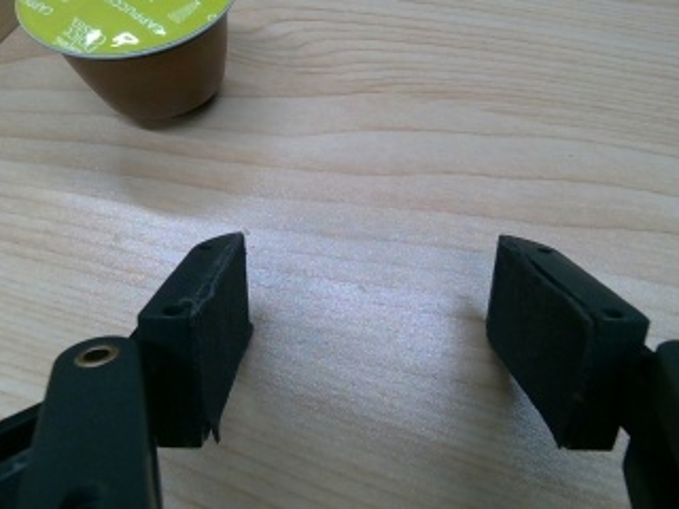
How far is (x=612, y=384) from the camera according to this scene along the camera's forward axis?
0.067m

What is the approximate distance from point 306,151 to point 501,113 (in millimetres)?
61

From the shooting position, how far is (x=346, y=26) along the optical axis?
0.161m

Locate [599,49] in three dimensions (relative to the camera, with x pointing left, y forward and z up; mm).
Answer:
(-89, 157, 70)

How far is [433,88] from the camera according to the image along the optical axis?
147 millimetres

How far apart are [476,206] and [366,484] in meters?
0.074

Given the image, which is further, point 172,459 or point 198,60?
point 198,60

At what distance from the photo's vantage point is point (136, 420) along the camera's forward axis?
0.167ft

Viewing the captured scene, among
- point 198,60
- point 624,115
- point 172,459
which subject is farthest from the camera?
point 624,115

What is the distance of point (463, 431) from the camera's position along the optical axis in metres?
0.096

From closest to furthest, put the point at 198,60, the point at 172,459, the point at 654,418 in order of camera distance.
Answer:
the point at 654,418
the point at 172,459
the point at 198,60

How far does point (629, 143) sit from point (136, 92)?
0.455 feet

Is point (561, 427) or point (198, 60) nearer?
point (561, 427)

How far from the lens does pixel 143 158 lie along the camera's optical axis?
131mm

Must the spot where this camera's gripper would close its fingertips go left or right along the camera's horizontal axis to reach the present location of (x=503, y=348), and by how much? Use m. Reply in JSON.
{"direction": "right", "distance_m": 0.026}

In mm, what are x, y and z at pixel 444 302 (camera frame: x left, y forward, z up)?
(-25, 111, -11)

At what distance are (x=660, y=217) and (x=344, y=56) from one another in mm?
106

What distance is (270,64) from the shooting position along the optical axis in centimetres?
15.1

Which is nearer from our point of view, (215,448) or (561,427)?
(561,427)

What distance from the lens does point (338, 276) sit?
113 millimetres

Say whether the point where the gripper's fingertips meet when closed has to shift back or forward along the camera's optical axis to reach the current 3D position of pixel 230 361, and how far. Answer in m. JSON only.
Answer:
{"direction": "back", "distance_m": 0.032}

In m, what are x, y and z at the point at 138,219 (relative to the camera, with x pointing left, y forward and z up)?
(0.053, 0.121, 0.009)

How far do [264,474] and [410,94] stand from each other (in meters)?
0.115

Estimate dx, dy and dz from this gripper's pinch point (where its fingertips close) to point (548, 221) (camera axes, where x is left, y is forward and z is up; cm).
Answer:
(-4.8, 1.0, 1.5)

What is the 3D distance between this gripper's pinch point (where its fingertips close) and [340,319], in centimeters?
1.2

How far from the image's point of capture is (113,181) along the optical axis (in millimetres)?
127

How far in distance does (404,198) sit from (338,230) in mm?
21
